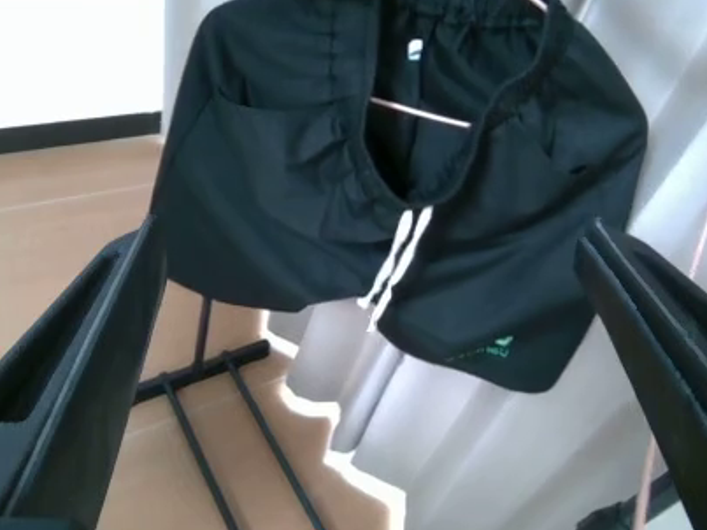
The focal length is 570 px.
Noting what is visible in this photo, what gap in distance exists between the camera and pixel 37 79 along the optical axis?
1673 mm

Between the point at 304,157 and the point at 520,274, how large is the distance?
28.0 centimetres

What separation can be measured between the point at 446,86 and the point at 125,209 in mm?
1407

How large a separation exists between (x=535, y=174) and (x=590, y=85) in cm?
9.1

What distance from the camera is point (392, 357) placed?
108.8 centimetres

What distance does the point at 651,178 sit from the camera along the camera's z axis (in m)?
0.637

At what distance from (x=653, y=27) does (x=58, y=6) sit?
5.165 ft

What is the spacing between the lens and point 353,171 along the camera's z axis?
56.1 centimetres

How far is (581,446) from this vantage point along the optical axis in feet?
2.801

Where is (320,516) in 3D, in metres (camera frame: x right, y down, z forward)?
(-0.075, 0.566, 1.263)

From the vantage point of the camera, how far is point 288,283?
28.55 inches

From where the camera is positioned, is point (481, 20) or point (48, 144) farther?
point (48, 144)

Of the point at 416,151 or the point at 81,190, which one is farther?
the point at 81,190

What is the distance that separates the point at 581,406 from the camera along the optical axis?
32.18 inches

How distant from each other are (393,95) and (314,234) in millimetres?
170

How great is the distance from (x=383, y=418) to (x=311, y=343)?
0.864 feet

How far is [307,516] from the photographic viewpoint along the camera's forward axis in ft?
4.122

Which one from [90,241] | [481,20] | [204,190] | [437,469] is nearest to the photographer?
[481,20]

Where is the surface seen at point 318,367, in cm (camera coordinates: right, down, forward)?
(-8.7, 25.3, 139.5)

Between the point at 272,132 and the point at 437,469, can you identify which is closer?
the point at 272,132

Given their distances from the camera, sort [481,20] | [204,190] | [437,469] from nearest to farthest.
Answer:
[481,20] < [204,190] < [437,469]

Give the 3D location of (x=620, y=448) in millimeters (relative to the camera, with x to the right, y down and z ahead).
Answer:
(358, 247, 769)

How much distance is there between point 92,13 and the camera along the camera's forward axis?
1636 mm
